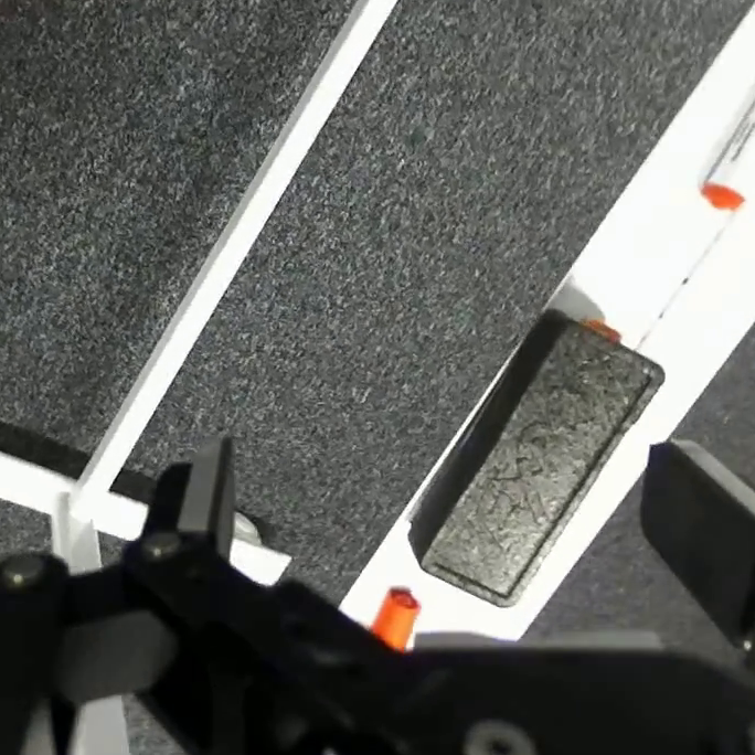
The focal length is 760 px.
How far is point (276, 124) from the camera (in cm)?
105.3
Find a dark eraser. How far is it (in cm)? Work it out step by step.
Location: (575, 385)
Edge pixels: (445, 579), (606, 336)
Size in pixels = sqrt((606 - 445)^2 + (579 - 336)^2) = 291 px
True size ≈ 12.4 cm
Depth = focal length * true size / size in pixels = 760 * 12.4 / 291 = 32.4 cm
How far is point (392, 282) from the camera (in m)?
1.203
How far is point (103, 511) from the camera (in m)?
1.090
